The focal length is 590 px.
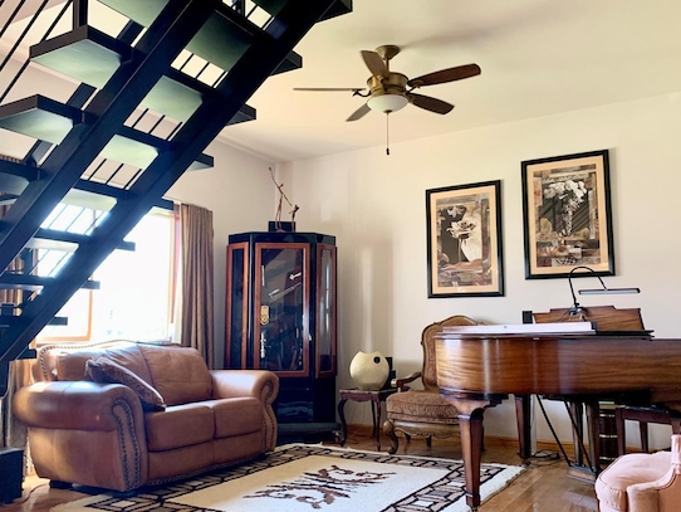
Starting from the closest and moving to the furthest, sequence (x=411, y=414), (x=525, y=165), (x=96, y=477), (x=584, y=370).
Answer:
(x=584, y=370)
(x=96, y=477)
(x=411, y=414)
(x=525, y=165)

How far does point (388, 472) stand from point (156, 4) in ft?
10.1

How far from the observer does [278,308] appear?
17.6 feet

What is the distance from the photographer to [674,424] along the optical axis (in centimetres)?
299

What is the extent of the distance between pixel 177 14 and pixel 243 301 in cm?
343

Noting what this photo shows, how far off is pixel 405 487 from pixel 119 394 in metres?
1.74

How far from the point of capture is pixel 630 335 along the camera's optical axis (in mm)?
2897

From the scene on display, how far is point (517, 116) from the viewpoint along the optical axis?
208 inches

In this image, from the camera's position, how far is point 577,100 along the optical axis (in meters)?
4.93

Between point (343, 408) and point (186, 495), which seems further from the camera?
point (343, 408)

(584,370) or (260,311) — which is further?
(260,311)

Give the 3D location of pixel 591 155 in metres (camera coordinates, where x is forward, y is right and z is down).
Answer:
(5.05, 2.10, -0.84)

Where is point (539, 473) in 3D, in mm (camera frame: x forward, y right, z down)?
(4004, 1337, 1461)

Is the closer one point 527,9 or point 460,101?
point 527,9

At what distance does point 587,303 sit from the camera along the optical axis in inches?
193

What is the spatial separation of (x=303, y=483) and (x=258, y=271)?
7.36 feet

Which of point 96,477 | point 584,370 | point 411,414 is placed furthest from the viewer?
point 411,414

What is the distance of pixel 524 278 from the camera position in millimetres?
5216

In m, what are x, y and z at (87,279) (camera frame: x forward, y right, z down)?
(3.19, -1.37, 0.13)

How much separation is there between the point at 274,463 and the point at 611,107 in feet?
12.9

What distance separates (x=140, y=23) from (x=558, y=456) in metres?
4.15

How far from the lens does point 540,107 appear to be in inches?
200

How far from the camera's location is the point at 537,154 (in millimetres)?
5303
